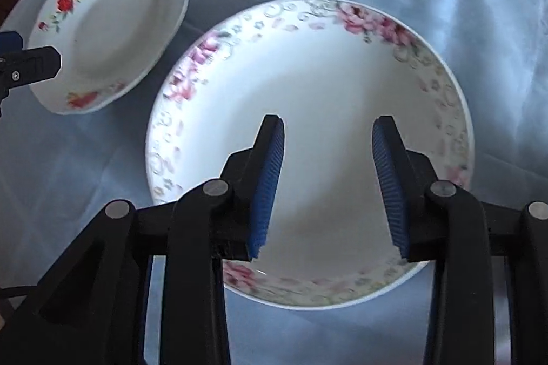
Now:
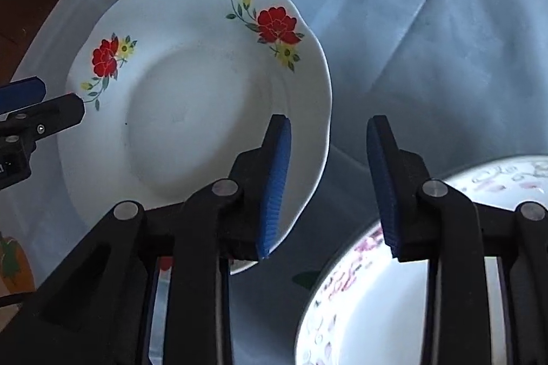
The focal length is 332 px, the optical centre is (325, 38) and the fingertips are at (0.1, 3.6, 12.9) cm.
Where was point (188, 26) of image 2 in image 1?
out of view
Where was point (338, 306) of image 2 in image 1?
[183, 113]
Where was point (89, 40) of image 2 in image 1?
out of view
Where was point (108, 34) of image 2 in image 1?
out of view
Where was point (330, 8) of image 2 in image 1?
out of view
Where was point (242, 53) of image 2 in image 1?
out of view
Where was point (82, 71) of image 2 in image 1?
[49, 9]
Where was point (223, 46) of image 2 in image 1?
out of view
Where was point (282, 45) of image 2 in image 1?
out of view
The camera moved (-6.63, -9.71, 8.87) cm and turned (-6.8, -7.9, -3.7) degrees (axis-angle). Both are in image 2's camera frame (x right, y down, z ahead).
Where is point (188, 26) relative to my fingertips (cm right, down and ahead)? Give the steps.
Match in image 1: out of view, so can't triangulate
Depth by eye ≈ 19.3 cm
Right of the camera ≈ -8.5 cm
Down from the camera ≈ -0.8 cm
From the fingertips = (right, down, depth) − fingertips = (-8.5, -0.8, 19.3) − (0.1, 3.6, 12.9) = (-8.6, -4.4, 6.4) cm
Would closing now pinch that exact spot? no
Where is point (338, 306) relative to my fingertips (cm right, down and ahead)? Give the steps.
Match in image 1: (183, 113)
Lens distortion: too large to triangulate
Depth by eye ≈ 10.9 cm
Right of the camera ≈ 0.5 cm
Down from the camera ≈ 11.6 cm
From the fingertips = (right, down, depth) − fingertips = (0.5, 11.6, 10.9) − (0.1, 3.6, 12.9) = (0.4, 8.0, -2.0) cm
Would closing now pinch that exact spot? no
